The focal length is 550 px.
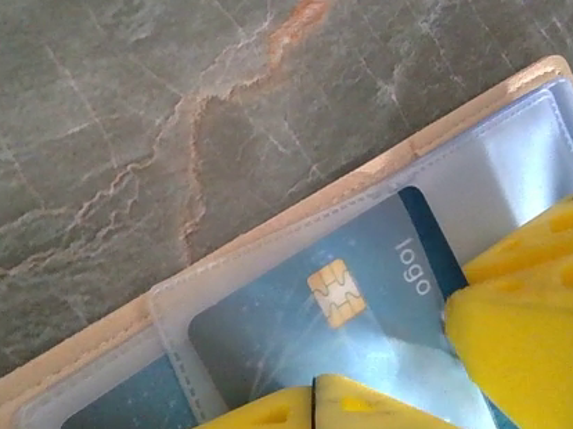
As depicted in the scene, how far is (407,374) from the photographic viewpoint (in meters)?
0.11

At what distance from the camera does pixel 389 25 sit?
0.12 metres

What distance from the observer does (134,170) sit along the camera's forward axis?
0.317 ft

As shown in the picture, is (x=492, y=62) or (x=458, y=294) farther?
(x=492, y=62)

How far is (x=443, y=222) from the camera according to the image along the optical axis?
11.8cm

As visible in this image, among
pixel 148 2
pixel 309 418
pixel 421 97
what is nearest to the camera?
pixel 309 418

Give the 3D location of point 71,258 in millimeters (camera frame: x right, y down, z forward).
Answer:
(-35, 7, 91)

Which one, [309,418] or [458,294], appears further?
[458,294]

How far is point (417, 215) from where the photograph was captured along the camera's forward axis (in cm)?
11.1

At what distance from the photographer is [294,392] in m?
0.09

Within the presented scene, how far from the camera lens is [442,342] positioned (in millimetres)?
109

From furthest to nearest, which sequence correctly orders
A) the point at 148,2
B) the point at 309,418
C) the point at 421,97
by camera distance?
1. the point at 421,97
2. the point at 148,2
3. the point at 309,418

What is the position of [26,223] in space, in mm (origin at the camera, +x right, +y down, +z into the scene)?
(-41, 1, 88)

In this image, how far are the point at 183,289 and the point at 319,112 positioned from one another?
4.7cm

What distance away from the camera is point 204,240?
10.0cm

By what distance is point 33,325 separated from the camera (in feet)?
0.29

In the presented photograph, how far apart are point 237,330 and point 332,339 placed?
18 millimetres

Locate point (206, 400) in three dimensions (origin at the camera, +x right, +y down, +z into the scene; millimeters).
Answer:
(-13, 31, 91)

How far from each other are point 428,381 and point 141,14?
3.49 inches

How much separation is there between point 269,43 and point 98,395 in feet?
0.24

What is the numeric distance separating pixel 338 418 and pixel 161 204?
0.157 feet

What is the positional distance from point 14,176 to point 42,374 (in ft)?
0.10
